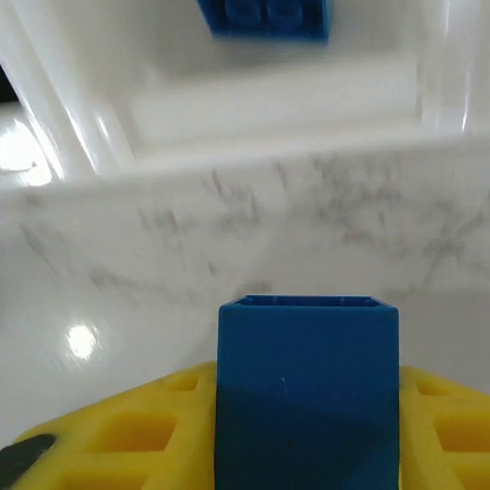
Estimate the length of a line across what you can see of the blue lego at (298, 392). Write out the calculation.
True size ≈ 3.1 cm
Opposite edges: (217, 392), (398, 392)
Apparent size = 398 - 217 = 181 px
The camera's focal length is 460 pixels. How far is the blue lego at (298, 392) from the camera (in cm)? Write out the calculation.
Depth = focal length × true size / apparent size = 460 × 3.1 / 181 = 7.9 cm
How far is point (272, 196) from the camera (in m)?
0.173
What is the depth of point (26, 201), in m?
0.183
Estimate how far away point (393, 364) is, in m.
0.083
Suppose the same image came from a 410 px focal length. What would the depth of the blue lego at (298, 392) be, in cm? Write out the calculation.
Depth = focal length × true size / apparent size = 410 × 3.1 / 181 = 7.0 cm
